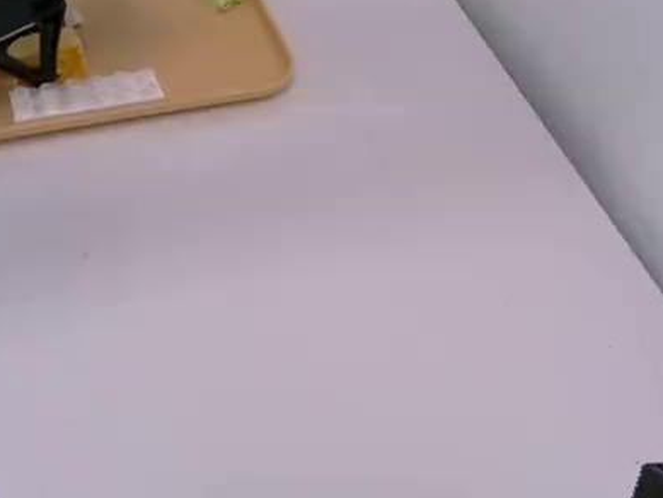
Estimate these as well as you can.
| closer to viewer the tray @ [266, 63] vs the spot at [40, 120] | The spot at [40, 120] |
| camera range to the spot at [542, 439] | 36.9 centimetres |
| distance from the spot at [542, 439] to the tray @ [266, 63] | 32.1 centimetres |
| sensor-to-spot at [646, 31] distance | 45.0 centimetres |
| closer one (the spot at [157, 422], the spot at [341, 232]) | The spot at [157, 422] |
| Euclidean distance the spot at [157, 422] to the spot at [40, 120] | 21.6 centimetres |
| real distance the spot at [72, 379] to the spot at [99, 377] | 1.4 centimetres |
